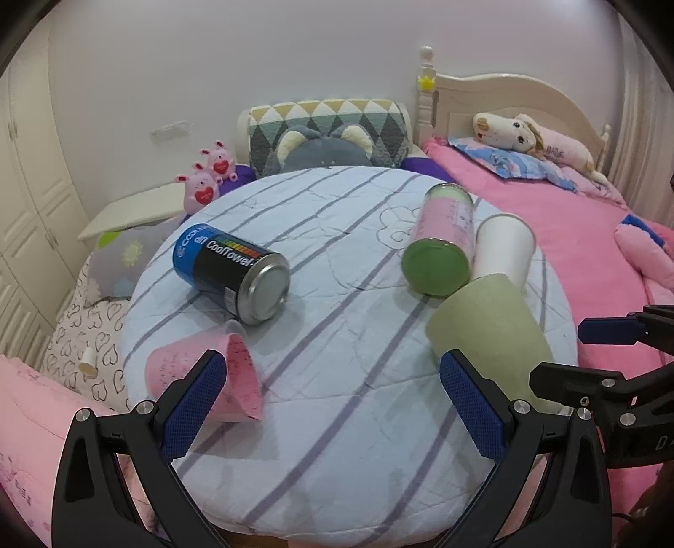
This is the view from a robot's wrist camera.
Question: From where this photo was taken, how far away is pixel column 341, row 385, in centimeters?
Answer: 17.6

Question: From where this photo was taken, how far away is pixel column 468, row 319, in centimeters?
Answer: 14.1

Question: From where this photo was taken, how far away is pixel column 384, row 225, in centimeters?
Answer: 32.3

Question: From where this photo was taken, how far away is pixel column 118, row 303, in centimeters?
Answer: 79.8

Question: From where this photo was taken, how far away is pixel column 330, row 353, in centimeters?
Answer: 19.6

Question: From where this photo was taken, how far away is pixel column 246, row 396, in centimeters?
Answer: 17.0

